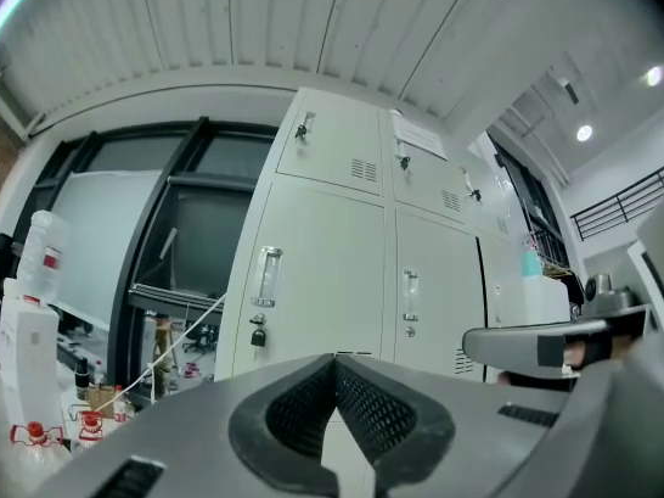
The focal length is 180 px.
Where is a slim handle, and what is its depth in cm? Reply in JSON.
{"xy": [269, 259], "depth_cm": 34.2}
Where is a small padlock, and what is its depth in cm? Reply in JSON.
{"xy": [258, 337], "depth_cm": 29.1}
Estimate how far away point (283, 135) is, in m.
0.43
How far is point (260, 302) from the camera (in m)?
0.32
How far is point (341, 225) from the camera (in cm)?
39.5
